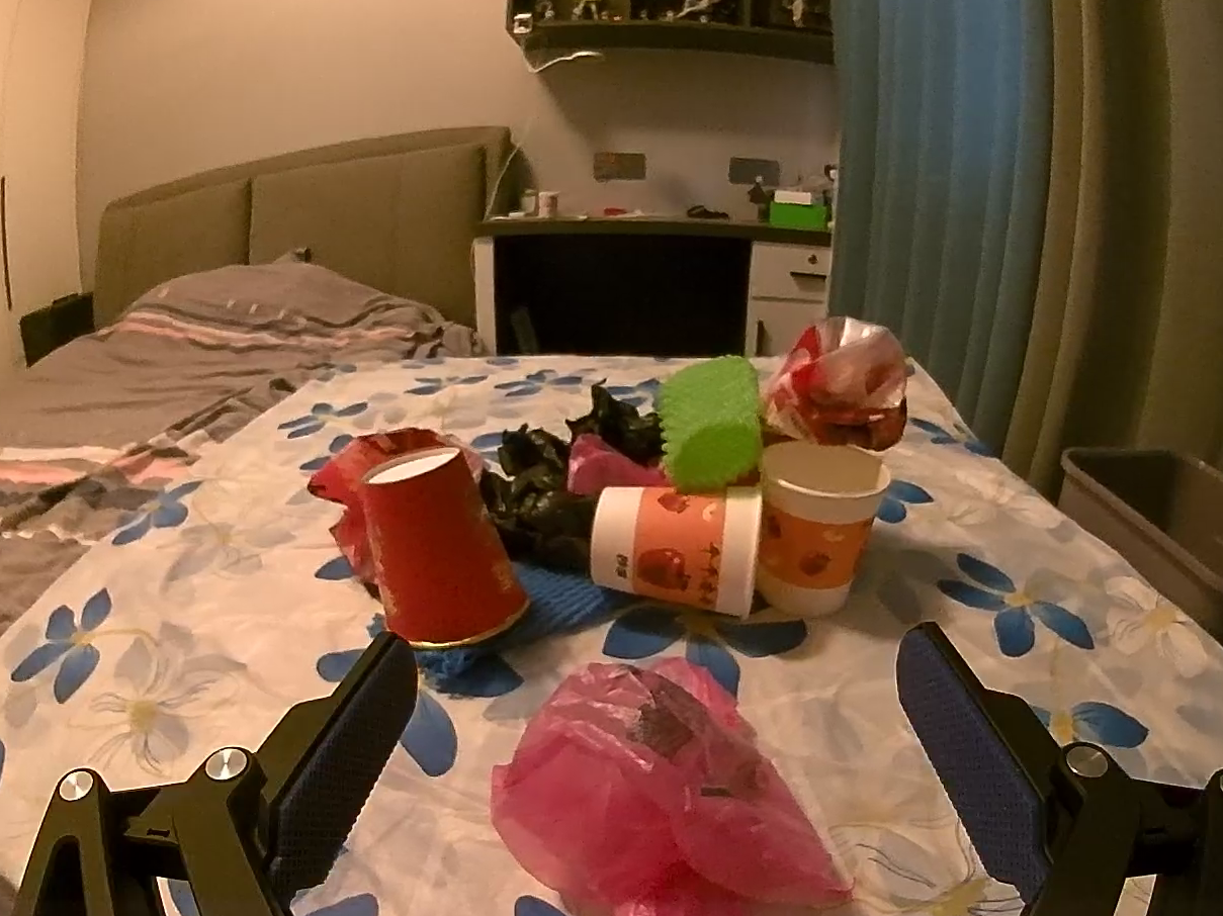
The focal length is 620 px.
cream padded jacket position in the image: not found
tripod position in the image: no tripod in this image
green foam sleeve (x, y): (711, 424)
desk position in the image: (622, 269)
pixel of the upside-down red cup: (439, 550)
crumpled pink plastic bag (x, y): (665, 785)
